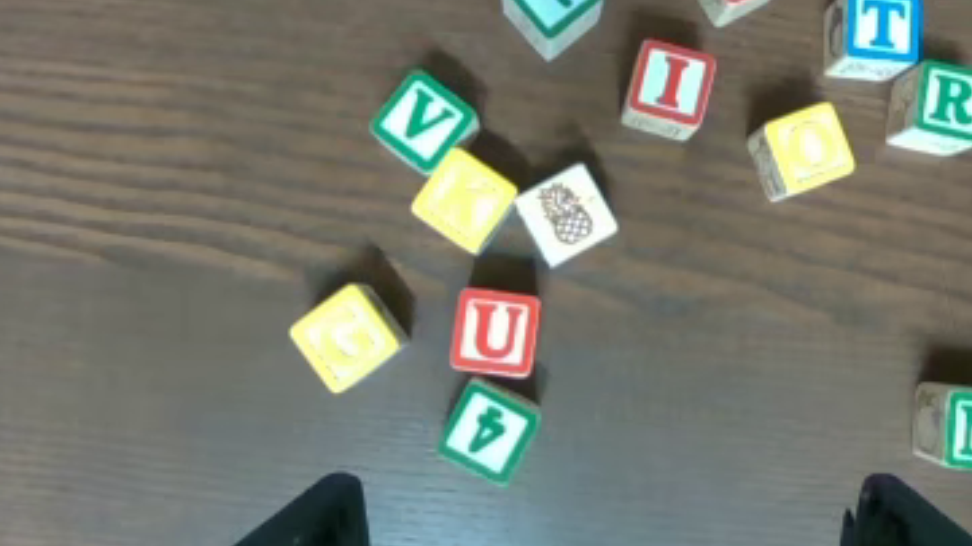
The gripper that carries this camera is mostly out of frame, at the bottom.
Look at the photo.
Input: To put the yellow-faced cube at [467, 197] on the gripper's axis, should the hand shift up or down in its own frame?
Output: down
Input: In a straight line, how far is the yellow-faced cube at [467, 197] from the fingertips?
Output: around 9.7 in
